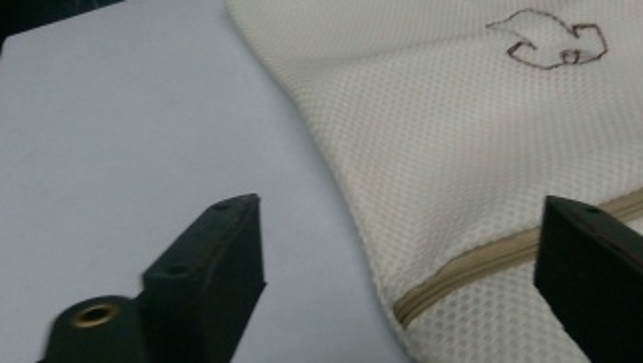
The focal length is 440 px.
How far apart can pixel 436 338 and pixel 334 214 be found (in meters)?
0.071

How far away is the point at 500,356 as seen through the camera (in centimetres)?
13.4

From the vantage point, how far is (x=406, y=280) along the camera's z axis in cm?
16.1

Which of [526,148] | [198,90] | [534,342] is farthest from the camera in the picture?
[198,90]

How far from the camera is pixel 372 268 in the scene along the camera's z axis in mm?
168

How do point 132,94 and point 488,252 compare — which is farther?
point 132,94

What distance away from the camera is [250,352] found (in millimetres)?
158

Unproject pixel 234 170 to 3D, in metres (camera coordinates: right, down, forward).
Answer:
(-0.043, -0.005, 0.222)

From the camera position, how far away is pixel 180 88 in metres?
0.276

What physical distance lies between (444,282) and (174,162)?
0.497 feet

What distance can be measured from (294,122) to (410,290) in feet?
0.389

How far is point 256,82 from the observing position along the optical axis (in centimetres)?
26.8

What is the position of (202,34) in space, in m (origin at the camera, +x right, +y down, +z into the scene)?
(-0.082, -0.102, 0.315)

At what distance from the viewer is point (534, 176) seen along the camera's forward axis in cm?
17.8

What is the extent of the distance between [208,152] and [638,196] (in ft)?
0.659

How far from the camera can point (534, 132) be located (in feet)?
0.662

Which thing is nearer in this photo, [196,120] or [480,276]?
[480,276]

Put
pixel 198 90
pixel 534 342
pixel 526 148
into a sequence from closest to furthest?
pixel 534 342 → pixel 526 148 → pixel 198 90

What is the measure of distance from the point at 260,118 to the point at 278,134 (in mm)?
19

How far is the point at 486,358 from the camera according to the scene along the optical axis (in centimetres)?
13.5

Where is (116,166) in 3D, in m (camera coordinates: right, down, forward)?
(-0.107, -0.008, 0.238)

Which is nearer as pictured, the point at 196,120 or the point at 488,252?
the point at 488,252

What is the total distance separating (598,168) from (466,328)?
92mm
